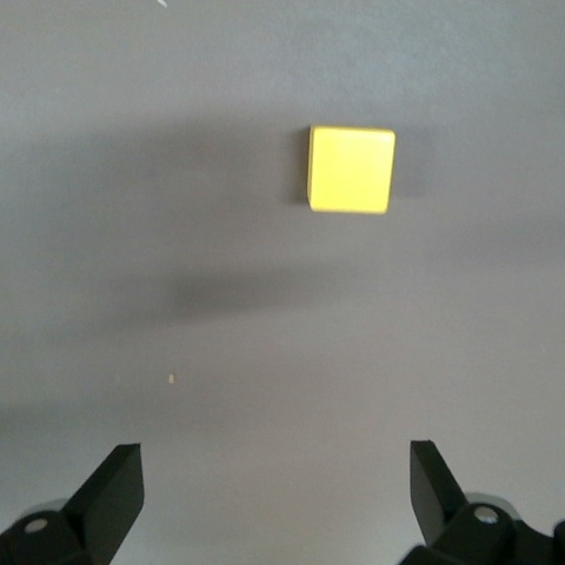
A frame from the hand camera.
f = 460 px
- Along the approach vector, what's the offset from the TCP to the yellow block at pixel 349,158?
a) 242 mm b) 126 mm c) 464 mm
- b
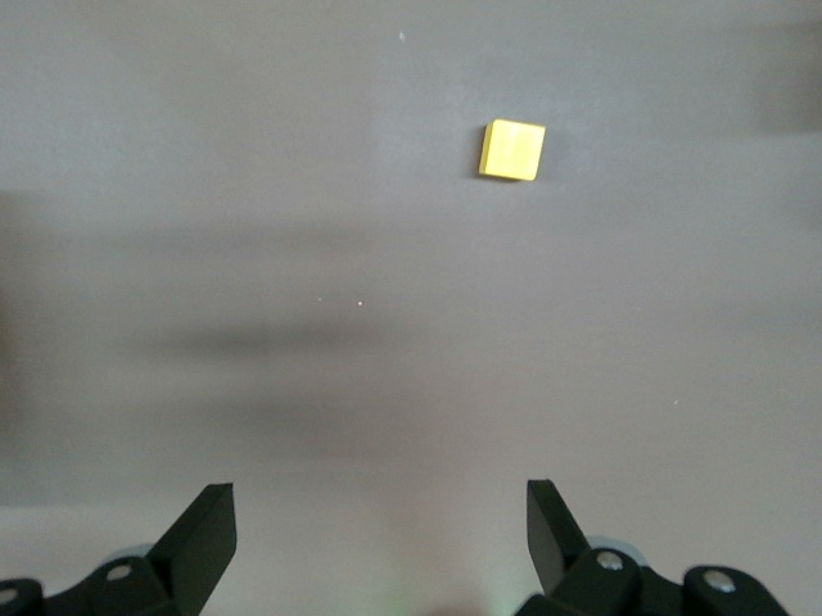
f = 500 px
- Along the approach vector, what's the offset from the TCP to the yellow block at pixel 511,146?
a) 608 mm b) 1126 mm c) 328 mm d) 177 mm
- c
